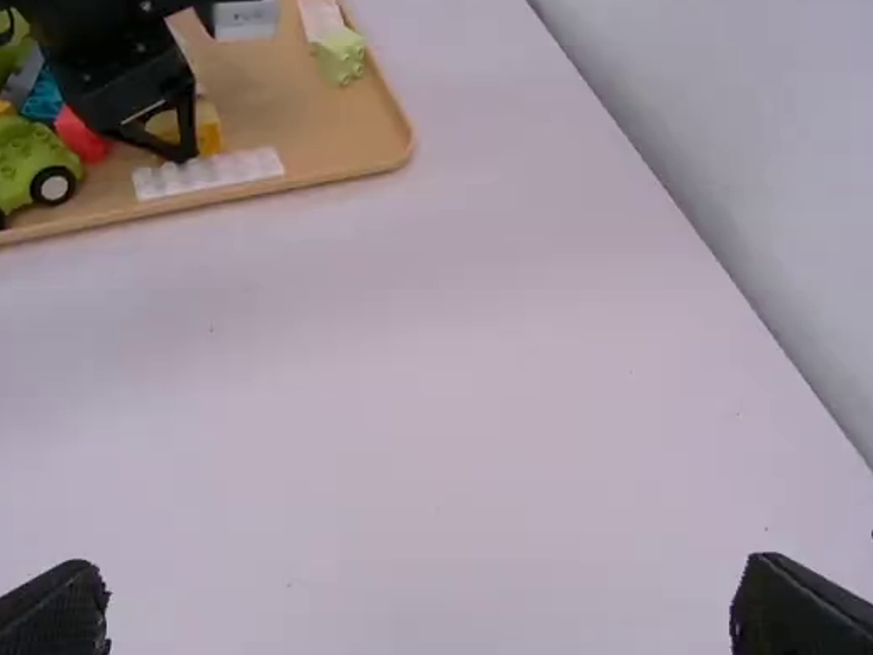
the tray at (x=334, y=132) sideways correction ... 6.6 cm left
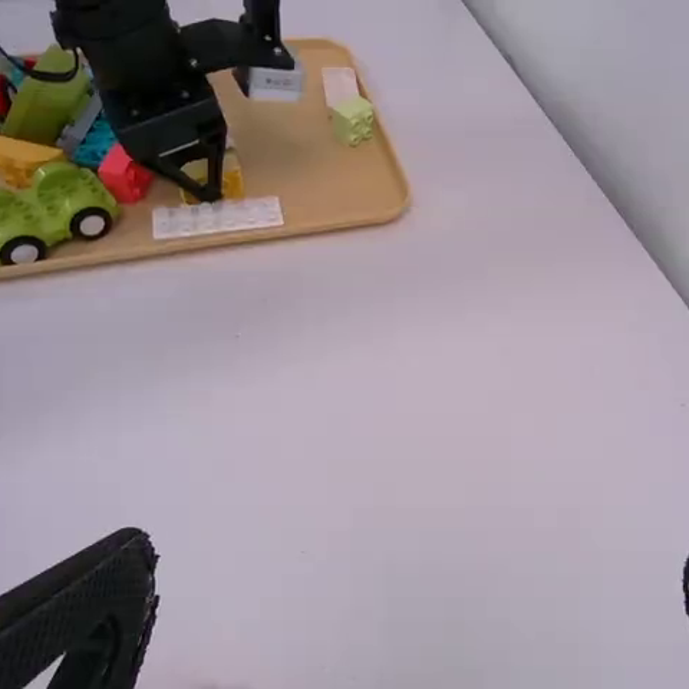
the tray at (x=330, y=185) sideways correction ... 7.9 cm left
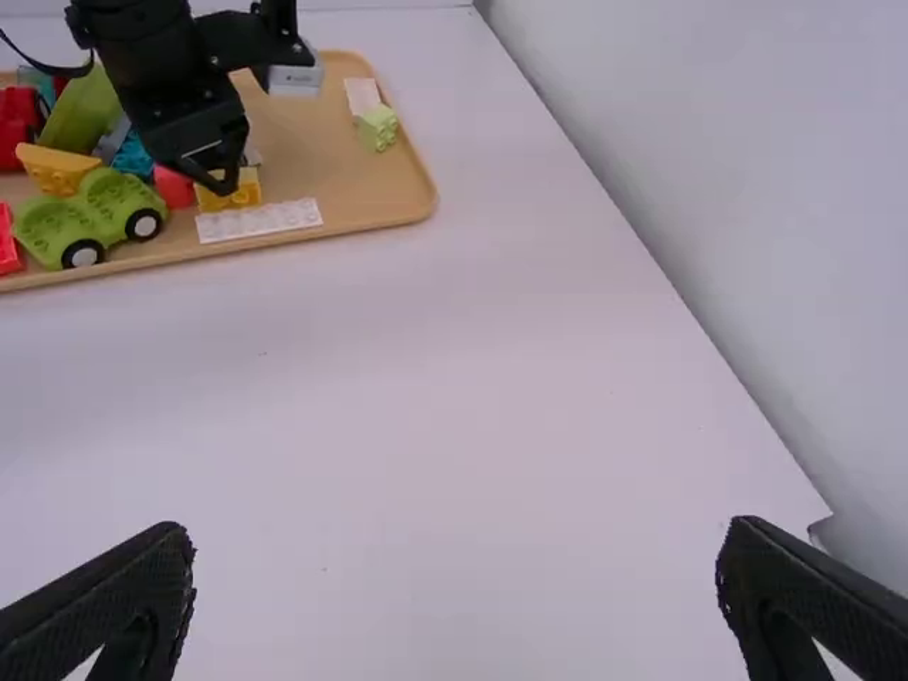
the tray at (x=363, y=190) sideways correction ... 8.5 cm left
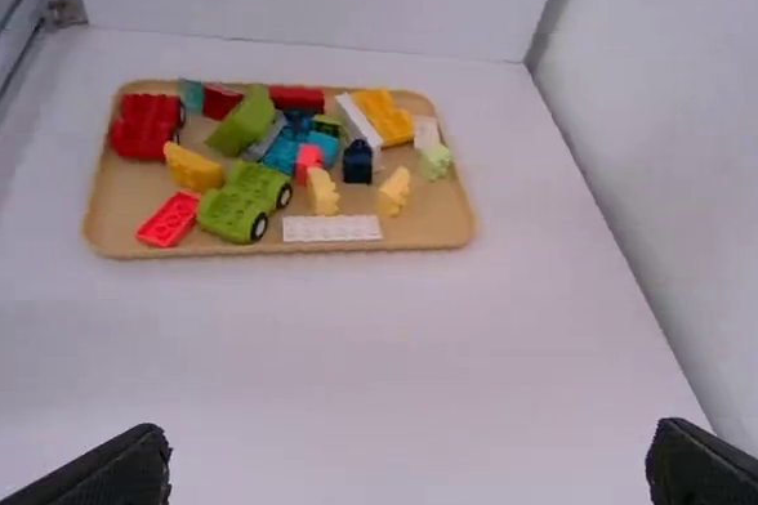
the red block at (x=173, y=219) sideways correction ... 22.2 cm left
